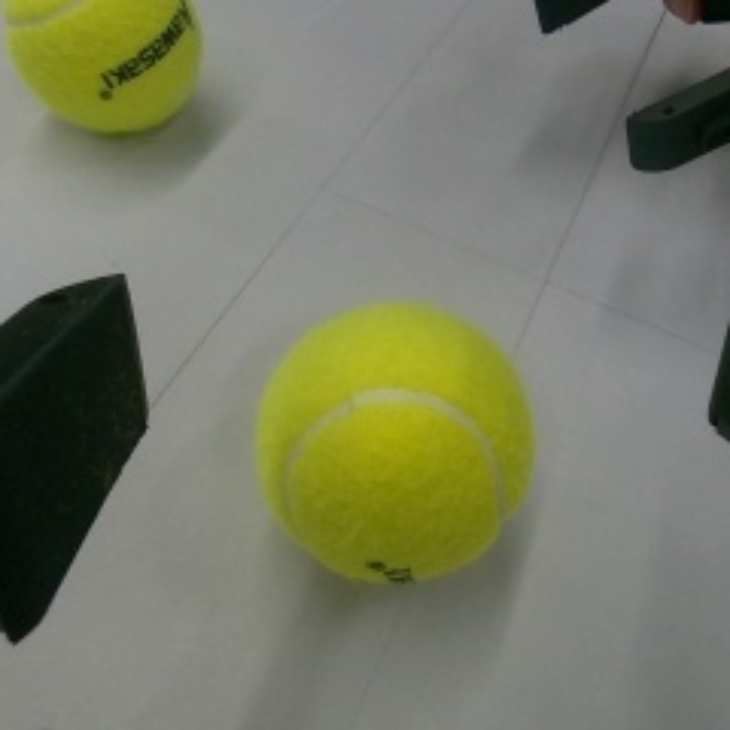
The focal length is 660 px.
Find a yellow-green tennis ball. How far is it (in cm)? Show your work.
Pixel: (104, 53)
Opposite edges: (19, 66), (196, 66)
Span in pixels = 196 − 19 = 177 px
True span ≈ 5.8 cm
Distance = focal length × true span / span in pixels = 660 × 5.8 / 177 = 21.6 cm
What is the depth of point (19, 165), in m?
0.245
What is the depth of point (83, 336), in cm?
8.2
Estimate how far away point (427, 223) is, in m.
0.252
